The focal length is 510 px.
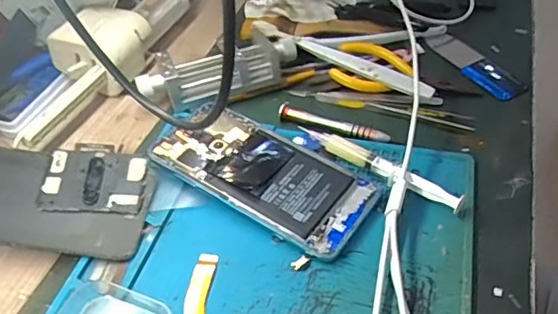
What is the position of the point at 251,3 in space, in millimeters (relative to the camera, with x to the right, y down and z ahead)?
(-27, -155, 529)

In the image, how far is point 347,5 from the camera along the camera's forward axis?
54.3cm

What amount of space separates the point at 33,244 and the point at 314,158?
0.196 m

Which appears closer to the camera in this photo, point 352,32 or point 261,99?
point 261,99

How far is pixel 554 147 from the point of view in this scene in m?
1.409

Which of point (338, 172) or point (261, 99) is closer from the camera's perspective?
point (338, 172)

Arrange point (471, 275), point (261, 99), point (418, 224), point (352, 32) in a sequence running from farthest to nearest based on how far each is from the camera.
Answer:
point (352, 32) → point (261, 99) → point (418, 224) → point (471, 275)

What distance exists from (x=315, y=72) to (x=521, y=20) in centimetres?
22.0

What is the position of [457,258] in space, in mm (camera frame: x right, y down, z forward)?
(114, 65, 316)

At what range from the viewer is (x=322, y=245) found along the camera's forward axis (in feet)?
1.069

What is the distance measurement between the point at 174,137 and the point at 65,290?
133 millimetres

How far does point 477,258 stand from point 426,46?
24.8 centimetres

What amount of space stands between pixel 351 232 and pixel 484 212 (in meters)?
0.098

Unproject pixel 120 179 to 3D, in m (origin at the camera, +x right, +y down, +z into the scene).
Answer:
(-0.112, 0.016, 0.370)

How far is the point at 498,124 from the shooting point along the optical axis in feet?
1.306

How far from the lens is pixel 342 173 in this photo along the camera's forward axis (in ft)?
1.200

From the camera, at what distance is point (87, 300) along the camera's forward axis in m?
0.313

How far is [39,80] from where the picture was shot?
0.482 meters

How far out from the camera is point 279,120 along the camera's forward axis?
42.7 centimetres

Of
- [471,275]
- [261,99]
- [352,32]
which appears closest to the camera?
[471,275]

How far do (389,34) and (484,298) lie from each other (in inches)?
11.04

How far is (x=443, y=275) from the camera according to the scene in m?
0.310
